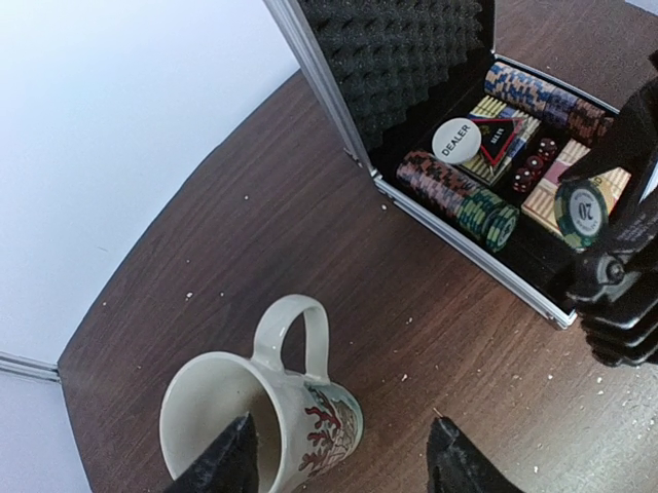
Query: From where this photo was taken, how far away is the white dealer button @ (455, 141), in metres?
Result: 0.285 m
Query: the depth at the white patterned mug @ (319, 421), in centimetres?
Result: 18.3 cm
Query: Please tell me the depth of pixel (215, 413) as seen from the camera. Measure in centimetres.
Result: 20.4 cm
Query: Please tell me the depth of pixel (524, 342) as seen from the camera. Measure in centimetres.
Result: 23.7 cm
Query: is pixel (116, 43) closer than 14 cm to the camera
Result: no
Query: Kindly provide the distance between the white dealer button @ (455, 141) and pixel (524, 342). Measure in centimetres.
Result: 18.1 cm
